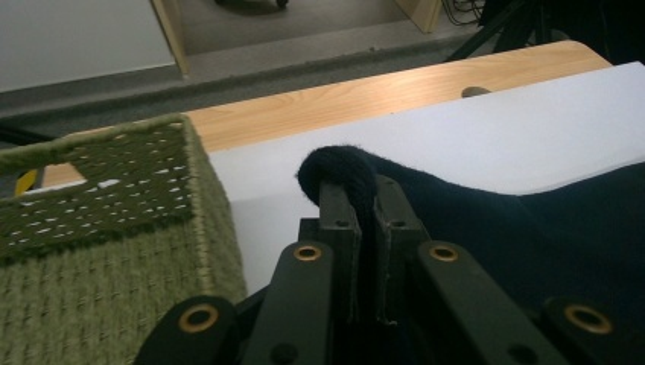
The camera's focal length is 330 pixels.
Input: Going by depth from the camera, is pixel [70, 148] the nearer one relative to pixel [378, 236]? (yes/no)
Output: No
Input: Range to pixel [336, 38]? A rough figure will do. Reply in plain English.
Output: It's about 1563 mm away.
Input: i need the depth for pixel [562, 155]
A rough figure will do. Reply in plain English.
Output: That's 374 mm.
Input: Say the depth of pixel [338, 87]. A rough figure will do. Reply in plain English.
Output: Roughly 464 mm from the viewpoint.
Input: Where along the depth axis is pixel [531, 143], counting from the camera? A rough figure will do. Reply in plain English.
Output: Somewhere near 383 mm.
Input: Give me the range from the camera to pixel [514, 119]. A rough figure will do. Reply in plain English.
Output: It's about 406 mm away.
